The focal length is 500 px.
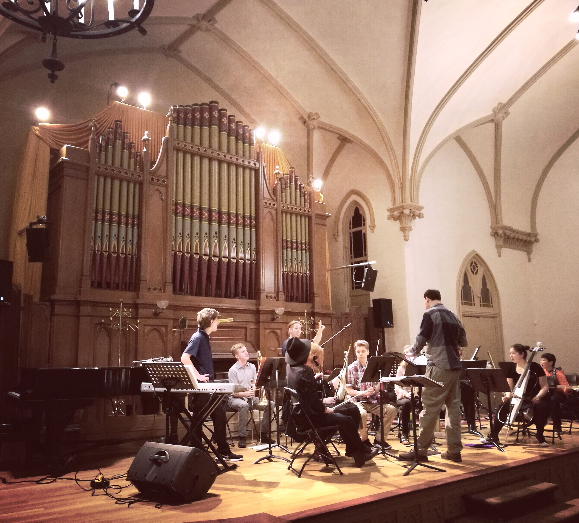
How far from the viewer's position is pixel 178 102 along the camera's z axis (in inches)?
462

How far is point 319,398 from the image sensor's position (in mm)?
5348

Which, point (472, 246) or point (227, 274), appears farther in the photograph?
point (472, 246)

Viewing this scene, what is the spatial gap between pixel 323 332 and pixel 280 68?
6147 millimetres

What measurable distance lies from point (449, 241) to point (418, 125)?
10.8ft

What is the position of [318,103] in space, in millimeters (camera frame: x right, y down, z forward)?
(695, -3836, 12125)

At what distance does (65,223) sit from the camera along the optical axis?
811 cm

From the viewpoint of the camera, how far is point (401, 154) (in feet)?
39.8

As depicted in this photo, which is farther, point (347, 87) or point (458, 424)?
point (347, 87)

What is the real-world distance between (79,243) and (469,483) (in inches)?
261

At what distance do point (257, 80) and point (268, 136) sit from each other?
1.35m

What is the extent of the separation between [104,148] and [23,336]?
3.52 meters

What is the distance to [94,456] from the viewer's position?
6594 millimetres

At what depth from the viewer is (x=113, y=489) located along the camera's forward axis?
4.67 m

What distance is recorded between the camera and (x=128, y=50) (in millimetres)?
11008

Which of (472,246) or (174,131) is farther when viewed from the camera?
(472,246)

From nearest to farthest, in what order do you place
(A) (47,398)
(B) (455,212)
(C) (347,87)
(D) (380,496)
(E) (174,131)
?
1. (D) (380,496)
2. (A) (47,398)
3. (E) (174,131)
4. (C) (347,87)
5. (B) (455,212)

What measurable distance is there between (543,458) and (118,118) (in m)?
9.12

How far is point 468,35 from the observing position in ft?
34.0

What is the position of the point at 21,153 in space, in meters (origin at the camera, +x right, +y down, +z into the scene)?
(-5.02, -2.02, 9.34)

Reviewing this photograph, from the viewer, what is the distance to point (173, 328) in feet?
28.9

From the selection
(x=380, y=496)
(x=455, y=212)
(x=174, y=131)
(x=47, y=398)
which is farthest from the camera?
(x=455, y=212)

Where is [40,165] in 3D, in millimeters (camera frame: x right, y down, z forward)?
(-4237, -1639, 8500)
